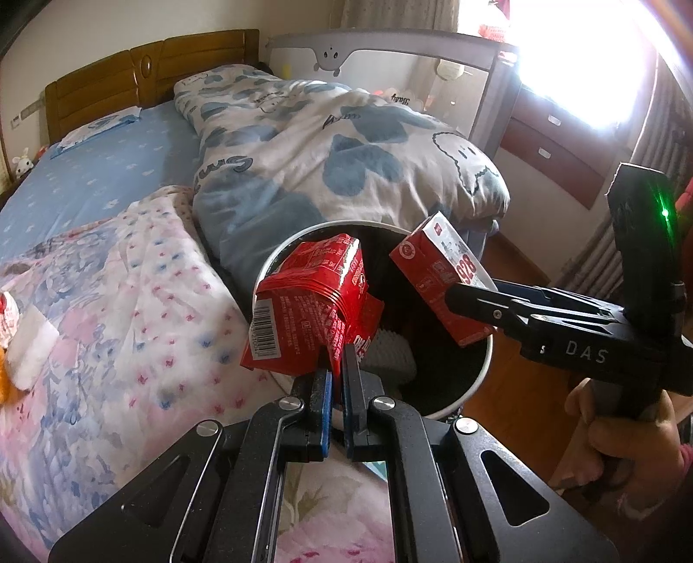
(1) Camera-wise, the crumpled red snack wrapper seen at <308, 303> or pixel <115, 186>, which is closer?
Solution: the crumpled red snack wrapper seen at <308, 303>
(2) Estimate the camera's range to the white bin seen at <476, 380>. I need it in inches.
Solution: about 6.5 inches
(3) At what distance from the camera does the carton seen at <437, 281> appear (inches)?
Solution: about 6.2 inches
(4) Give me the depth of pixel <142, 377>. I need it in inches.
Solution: about 5.9 inches
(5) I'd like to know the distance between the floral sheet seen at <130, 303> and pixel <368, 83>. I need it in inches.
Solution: about 43.6 inches
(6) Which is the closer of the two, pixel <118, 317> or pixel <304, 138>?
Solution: pixel <118, 317>
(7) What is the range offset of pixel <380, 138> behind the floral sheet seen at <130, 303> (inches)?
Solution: about 7.7 inches
